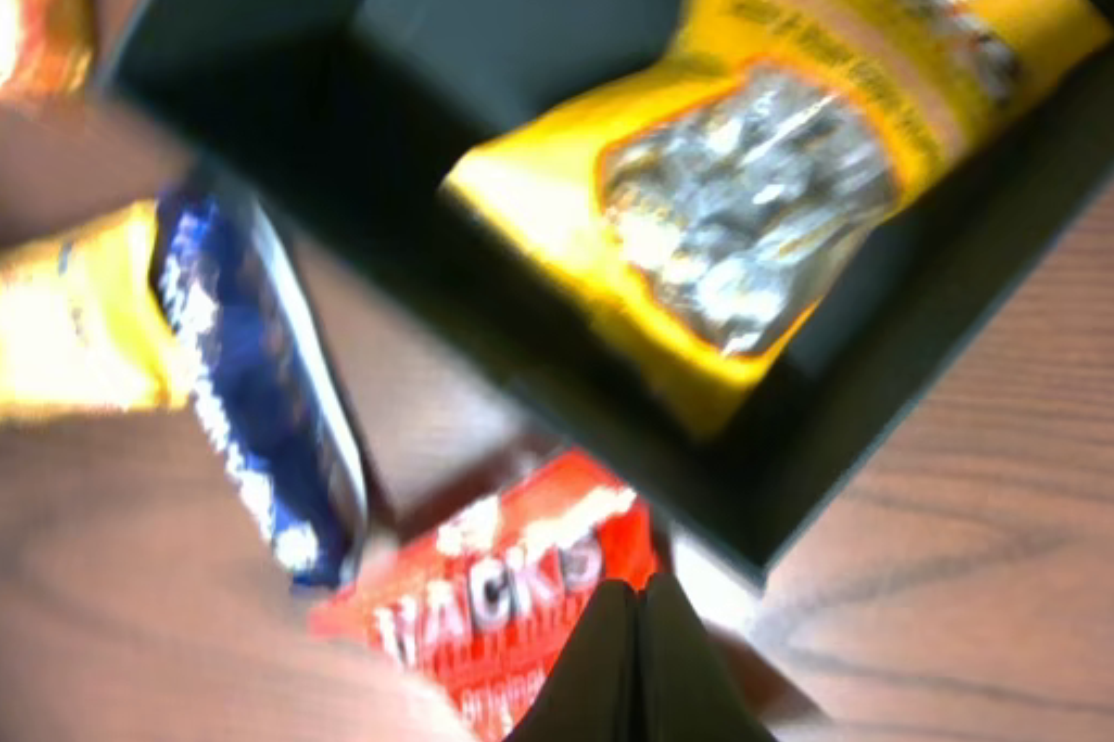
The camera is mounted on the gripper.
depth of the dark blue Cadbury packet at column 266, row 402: 9.4 inches.
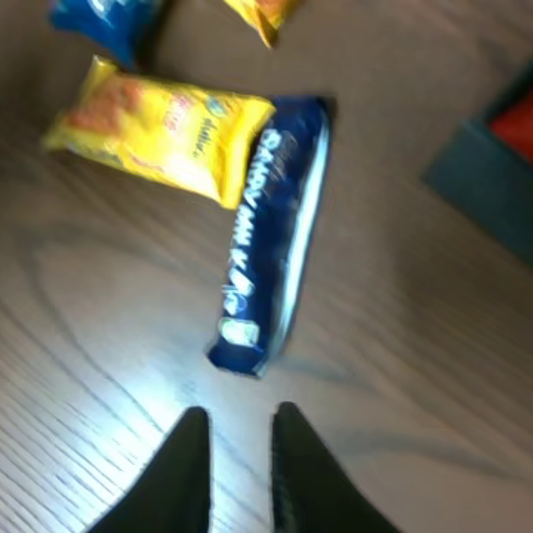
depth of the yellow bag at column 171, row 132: 9.7 inches.
